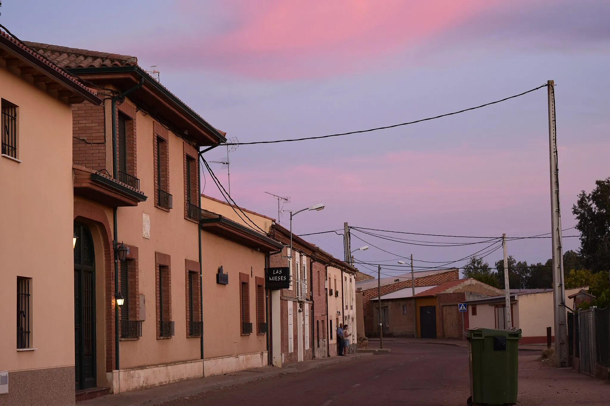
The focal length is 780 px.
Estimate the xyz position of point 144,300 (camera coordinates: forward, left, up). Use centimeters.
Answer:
(1795, 369, -225)

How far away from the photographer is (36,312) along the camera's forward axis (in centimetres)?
1241

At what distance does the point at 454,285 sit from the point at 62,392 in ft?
186

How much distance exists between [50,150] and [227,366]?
12.9 m

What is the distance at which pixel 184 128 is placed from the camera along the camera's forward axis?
71.3 feet

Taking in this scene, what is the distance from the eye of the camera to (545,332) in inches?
2071

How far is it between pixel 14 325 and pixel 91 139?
18.8ft

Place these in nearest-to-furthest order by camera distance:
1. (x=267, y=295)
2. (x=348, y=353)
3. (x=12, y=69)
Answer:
(x=12, y=69)
(x=267, y=295)
(x=348, y=353)

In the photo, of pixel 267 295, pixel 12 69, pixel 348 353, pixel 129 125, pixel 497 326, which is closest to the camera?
pixel 12 69

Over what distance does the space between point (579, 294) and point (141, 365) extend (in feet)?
83.2

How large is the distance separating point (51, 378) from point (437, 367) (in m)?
17.5

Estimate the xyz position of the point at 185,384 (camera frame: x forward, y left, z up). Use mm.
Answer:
(19031, 2927, -4429)

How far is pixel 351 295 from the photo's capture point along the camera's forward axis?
2190 inches

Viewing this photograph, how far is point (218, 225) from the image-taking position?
22.8m

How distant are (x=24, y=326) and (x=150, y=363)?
626cm

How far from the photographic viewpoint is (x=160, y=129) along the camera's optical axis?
19891mm

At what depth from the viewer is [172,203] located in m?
20.2

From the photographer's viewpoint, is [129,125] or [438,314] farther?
[438,314]

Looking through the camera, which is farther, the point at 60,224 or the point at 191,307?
the point at 191,307

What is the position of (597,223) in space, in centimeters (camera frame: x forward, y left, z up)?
(5928, -2228, -154)

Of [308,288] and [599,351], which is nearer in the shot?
[599,351]

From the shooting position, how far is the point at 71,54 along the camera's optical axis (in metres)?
18.1

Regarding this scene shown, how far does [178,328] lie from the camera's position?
2028 cm
